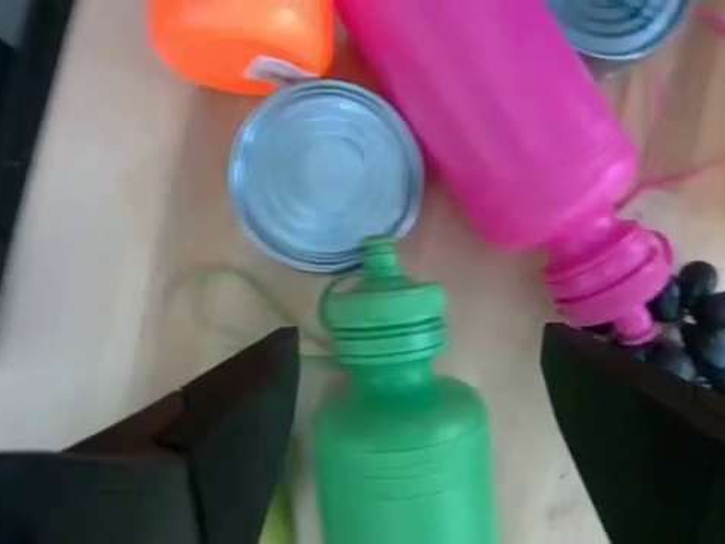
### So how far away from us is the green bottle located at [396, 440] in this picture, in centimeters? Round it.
Approximately 18 centimeters.

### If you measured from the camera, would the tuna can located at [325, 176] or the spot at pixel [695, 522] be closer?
Closer: the spot at pixel [695, 522]

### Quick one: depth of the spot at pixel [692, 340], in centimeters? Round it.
The spot at pixel [692, 340] sits about 21 centimeters away.

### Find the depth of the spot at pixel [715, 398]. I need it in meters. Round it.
0.07 meters.

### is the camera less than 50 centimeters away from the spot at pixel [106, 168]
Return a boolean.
True

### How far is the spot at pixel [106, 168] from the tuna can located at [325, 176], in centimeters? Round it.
That's roughly 11 centimeters.

